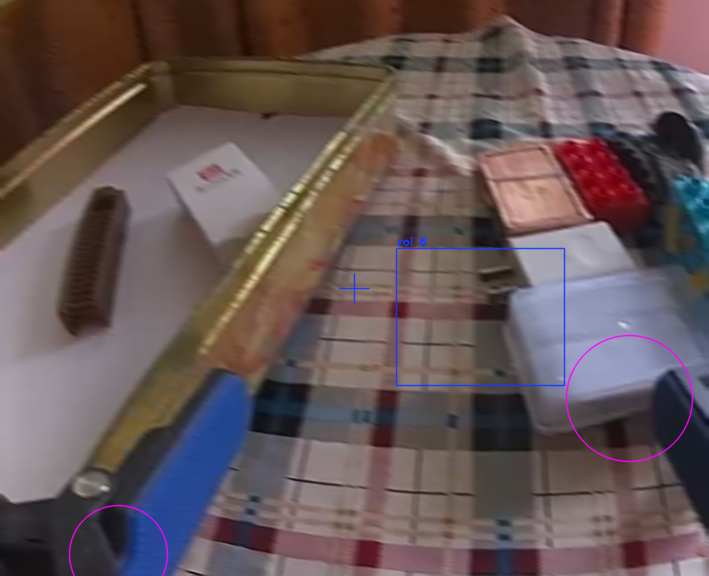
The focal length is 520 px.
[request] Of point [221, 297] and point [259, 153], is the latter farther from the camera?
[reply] yes
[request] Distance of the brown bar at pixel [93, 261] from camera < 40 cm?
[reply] yes
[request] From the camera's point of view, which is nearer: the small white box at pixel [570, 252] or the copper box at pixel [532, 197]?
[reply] the small white box
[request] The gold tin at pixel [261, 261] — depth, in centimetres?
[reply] 18 cm
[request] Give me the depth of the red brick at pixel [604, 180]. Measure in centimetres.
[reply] 24 cm
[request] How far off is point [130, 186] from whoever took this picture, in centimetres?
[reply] 30 cm
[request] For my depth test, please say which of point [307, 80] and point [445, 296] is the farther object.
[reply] point [307, 80]
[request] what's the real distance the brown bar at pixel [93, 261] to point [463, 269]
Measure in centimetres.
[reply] 18 cm
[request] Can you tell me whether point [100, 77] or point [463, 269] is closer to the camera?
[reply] point [463, 269]
